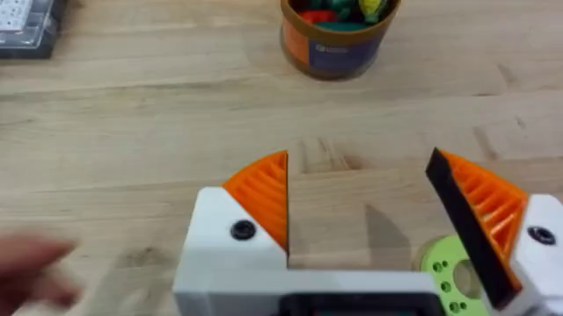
Query: depth of the surface at x=487, y=28
Reply in plain English.
Result: 37.7 centimetres or so.
Query: distance from camera to the surface at x=87, y=96? Reply in plain English.
Result: About 39.7 centimetres from the camera.
Query: If I drew a straight line from the surface at x=278, y=59 to the surface at x=487, y=28, how long would it be? Reply in plain English.
Result: My estimate is 24.9 centimetres.
Query: What's the camera depth reading for the surface at x=85, y=61? Reply in plain English.
Result: Its depth is about 39.3 centimetres.
Query: The surface at x=278, y=59 — depth? Reply in plain English.
Result: Maybe 38.8 centimetres.
Query: I need to know if the surface at x=21, y=67 is closer than 26 centimetres to the camera.
Result: no
Query: Where along the depth axis is the surface at x=358, y=139, counting from the camera? Reply in plain English.
Result: 39.4 centimetres, roughly.
Query: Depth to the surface at x=374, y=64, please. Reply in plain English.
Result: Looks like 38.5 centimetres.
